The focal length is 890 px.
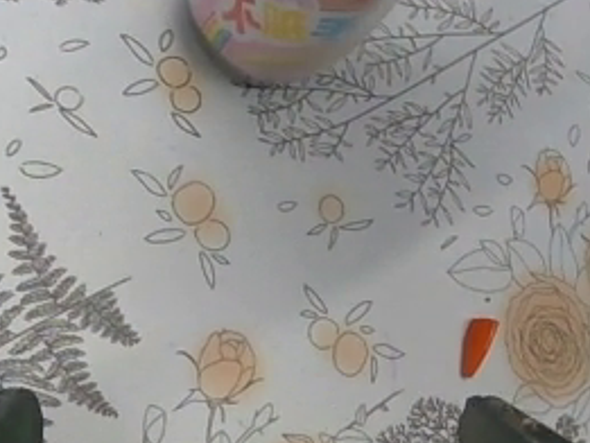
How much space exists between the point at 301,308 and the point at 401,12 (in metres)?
0.106

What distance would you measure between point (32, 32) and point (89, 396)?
0.093 meters

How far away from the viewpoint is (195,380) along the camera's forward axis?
0.224 meters

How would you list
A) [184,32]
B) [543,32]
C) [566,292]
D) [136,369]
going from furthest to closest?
[543,32] → [566,292] → [184,32] → [136,369]

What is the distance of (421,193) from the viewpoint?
0.277m

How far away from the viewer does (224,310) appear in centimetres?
23.4

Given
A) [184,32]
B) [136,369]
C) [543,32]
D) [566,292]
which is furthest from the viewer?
[543,32]

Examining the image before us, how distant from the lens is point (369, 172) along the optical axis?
26.9 centimetres

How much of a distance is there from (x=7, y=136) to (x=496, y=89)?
16.4 centimetres

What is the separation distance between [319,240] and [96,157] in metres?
0.067

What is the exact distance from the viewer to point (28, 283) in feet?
0.688

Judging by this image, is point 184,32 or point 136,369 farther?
point 184,32

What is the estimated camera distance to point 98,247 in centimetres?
22.1

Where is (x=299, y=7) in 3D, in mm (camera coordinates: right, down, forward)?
(1, -50, 214)

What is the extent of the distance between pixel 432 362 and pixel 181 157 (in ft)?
0.313

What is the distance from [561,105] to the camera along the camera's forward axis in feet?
1.044

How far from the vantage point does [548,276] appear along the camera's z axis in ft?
0.967

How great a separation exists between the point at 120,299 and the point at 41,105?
53mm

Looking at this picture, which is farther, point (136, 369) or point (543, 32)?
point (543, 32)

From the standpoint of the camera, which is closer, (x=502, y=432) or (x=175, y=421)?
(x=502, y=432)

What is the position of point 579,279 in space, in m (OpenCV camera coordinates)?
(0.096, 0.020, 0.302)

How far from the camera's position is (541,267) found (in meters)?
0.294

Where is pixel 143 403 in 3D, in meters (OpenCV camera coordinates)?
(-0.038, 0.045, 0.216)
